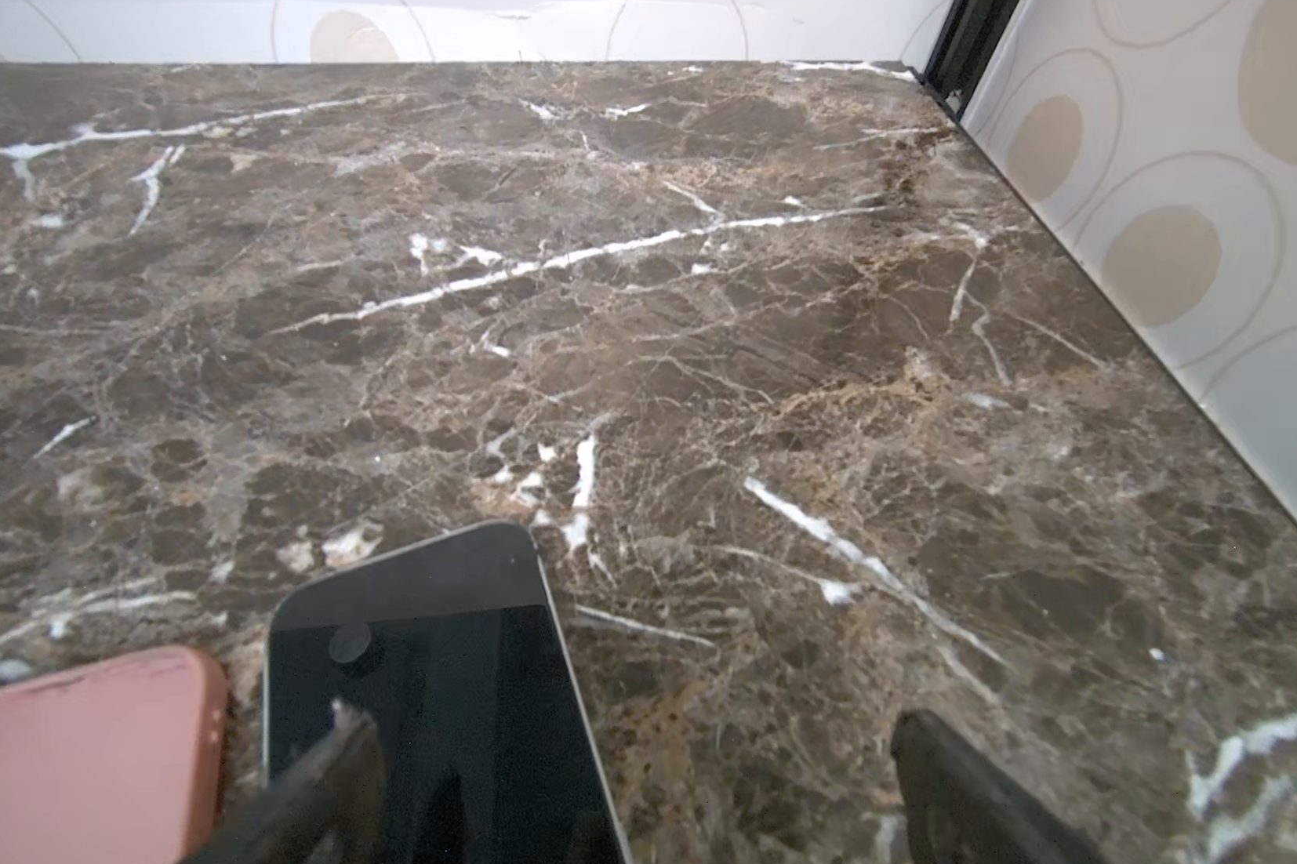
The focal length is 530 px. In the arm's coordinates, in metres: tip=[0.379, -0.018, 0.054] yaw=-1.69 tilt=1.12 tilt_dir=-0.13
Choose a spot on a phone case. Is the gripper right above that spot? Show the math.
Phone case: pixel (51, 782)
Going straight down, the gripper lands at: (633, 778)
Gap right in the picture ≈ -0.135 m
Gap up in the picture ≈ -0.003 m
Picture right, in the arm's axes = (cos(yaw), sin(yaw)) = (cos(-1.69), sin(-1.69)) = (-0.119, -0.993)
Picture up, in the arm's axes = (-sin(yaw), cos(yaw)) = (0.993, -0.119)
Move = gap right × picture right + gap up × picture up = -0.135 × (-0.119, -0.993) + (-0.003) × (0.993, -0.119) = (0.013, 0.134) m
New position = tip + move = (0.379, -0.018) + (0.013, 0.134) = (0.392, 0.116) m
Distance to move = √(0.013² + 0.134²) = 0.135 m
Lined up (within 0.02 m)? 0.135 ≥ 0.02, so no
